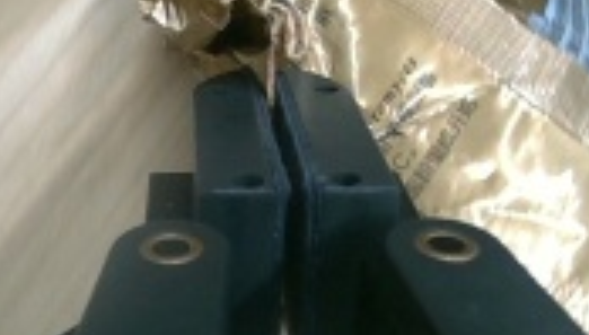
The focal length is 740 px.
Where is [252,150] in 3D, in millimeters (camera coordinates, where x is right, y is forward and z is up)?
(-5, 88, 2)

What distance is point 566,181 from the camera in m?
0.105

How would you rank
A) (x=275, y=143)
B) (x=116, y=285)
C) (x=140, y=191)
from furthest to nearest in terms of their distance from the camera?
(x=140, y=191) → (x=275, y=143) → (x=116, y=285)

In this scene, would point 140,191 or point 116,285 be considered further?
point 140,191

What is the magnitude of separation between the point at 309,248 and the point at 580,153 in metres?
0.049

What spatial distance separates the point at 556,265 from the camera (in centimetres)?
10.4

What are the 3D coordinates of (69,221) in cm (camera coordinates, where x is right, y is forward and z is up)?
(-3.4, 10.8, -0.8)

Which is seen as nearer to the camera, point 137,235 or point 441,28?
point 137,235

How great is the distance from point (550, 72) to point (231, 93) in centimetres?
5.1

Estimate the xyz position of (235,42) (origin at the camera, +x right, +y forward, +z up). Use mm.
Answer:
(-9, 107, 18)

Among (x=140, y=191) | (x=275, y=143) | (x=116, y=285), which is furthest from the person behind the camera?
(x=140, y=191)

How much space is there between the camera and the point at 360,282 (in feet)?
0.271

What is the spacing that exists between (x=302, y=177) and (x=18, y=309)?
4.8cm

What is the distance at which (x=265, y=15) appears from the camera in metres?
0.103

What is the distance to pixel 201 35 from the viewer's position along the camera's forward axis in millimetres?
106

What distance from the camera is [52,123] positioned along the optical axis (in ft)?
0.367

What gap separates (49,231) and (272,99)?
0.127 feet

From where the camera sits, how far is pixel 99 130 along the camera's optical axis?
0.115 meters

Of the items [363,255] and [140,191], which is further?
[140,191]

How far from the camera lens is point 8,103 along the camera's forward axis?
11.0cm

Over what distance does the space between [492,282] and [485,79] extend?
0.049m

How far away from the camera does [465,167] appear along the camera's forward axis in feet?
0.339

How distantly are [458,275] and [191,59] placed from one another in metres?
0.068
